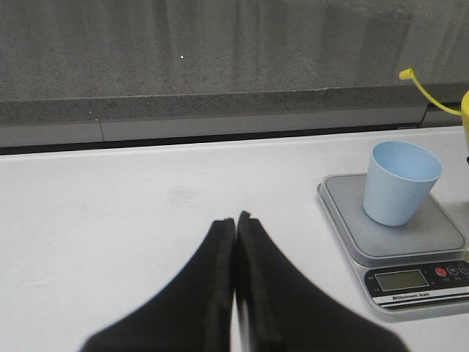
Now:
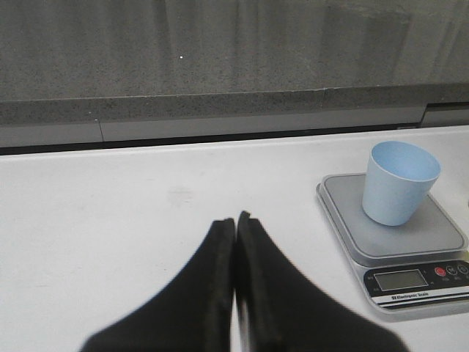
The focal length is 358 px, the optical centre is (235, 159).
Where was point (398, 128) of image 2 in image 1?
[398, 128]
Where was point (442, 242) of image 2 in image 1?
[443, 242]
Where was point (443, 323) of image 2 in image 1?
[444, 324]
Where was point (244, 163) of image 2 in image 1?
[244, 163]
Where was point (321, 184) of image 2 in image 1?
[322, 184]
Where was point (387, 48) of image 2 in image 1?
[387, 48]
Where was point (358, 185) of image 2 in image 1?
[359, 185]
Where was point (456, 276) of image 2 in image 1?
[456, 277]
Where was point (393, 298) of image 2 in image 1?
[394, 299]
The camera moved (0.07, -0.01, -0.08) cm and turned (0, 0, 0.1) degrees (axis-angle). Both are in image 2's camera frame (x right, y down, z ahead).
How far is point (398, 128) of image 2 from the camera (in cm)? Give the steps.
Same point in image 1: (398, 128)
Lens distortion: small
With the camera's turn undone = (398, 128) rotated by (0, 0, -0.1) degrees = (398, 128)
Disparity in x = 398 - 398 = 0 px, too small to triangulate
Depth by eye ≈ 70.6 cm
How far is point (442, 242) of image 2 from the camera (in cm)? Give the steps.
Same point in image 1: (443, 242)
Lens distortion: small
With the camera's turn undone = (443, 242) rotated by (0, 0, -0.1) degrees = (443, 242)
Disparity in x = 443 - 442 = 1 px, too small to triangulate
Depth by eye ≈ 42.1 cm
